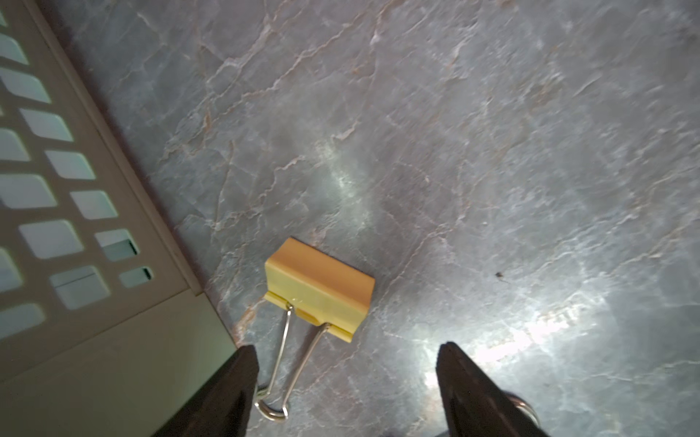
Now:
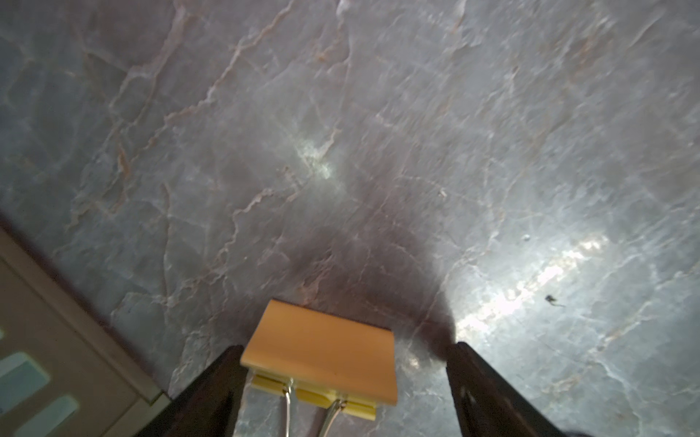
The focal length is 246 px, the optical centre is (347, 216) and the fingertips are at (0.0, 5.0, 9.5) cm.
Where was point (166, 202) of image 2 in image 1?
[230, 153]
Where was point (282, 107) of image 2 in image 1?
[322, 100]
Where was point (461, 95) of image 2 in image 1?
[448, 111]
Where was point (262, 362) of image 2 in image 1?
[279, 267]
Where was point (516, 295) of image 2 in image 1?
[472, 268]
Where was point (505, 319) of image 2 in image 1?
[462, 285]
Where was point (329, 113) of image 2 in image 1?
[354, 109]
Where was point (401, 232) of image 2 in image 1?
[392, 203]
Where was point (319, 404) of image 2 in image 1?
[311, 322]
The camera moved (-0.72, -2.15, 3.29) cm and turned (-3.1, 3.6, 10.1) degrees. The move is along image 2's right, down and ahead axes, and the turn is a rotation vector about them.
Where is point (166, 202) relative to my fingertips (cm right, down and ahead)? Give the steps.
Same point in image 1: (230, 153)
Lens distortion: small, but non-square pixels can throw off triangulation
Estimated depth ≈ 9.5 cm
Right of the camera = (x - centre x) · depth / focal length = (166 - 347) · 9.5 / 246 = -7.0 cm
Down from the camera = (y - centre y) · depth / focal length = (202 - 216) · 9.5 / 246 = -0.5 cm
From the fingertips = (right, down, depth) - fingertips = (-7.0, -0.5, 9.5) - (0.0, 5.0, 9.5) = (-7.0, -5.5, 0.0) cm
Between the fingers? no
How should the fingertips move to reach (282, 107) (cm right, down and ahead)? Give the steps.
Same point in image 1: (322, 100)
Lens distortion: small, but non-square pixels can throw off triangulation
Estimated depth ≈ 8.7 cm
Right of the camera ≈ -2.3 cm
Down from the camera ≈ -3.6 cm
From the fingertips = (right, down, depth) - fingertips = (-2.3, -3.6, 8.7) - (0.0, 5.0, 9.5) = (-2.3, -8.6, -0.8) cm
Between the fingers? no
